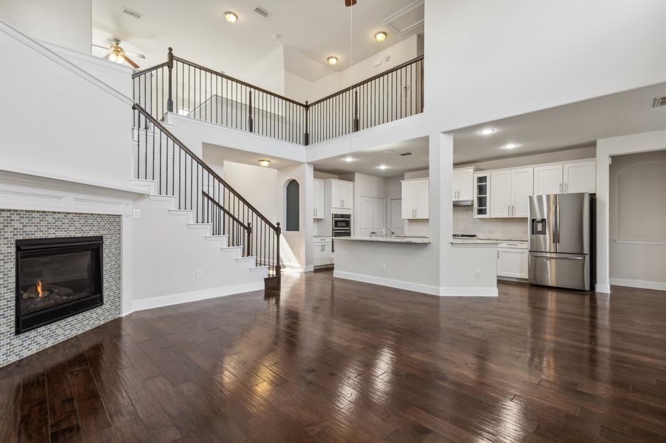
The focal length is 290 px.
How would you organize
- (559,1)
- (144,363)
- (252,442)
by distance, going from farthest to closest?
(559,1)
(144,363)
(252,442)

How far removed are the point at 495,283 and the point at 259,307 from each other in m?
3.81

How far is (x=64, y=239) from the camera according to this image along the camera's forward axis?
115 inches

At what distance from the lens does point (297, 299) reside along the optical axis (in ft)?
15.3

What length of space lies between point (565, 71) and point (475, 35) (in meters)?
1.42

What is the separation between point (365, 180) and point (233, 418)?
784cm

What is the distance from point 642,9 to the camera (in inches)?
130

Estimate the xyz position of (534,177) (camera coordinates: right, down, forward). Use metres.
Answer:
(4.22, -0.92, 6.12)

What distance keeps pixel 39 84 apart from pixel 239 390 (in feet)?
10.4

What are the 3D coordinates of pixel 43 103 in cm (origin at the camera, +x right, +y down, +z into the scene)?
(-263, -107, 266)

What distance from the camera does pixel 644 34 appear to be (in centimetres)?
331

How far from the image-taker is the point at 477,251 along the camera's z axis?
4.84 m

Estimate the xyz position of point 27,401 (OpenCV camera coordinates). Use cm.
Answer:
(-196, 115, 187)

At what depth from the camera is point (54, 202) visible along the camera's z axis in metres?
2.79

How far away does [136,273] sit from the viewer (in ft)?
13.0

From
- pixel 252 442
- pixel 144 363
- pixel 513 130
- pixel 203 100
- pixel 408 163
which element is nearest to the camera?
pixel 252 442

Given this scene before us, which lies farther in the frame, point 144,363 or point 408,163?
point 408,163

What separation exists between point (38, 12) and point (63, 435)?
5946mm

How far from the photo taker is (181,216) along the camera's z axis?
171 inches

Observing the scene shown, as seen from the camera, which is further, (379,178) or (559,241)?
(379,178)

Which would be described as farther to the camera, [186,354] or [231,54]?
[231,54]

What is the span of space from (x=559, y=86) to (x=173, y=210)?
18.1 ft

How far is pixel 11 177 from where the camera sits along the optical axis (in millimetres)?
2334
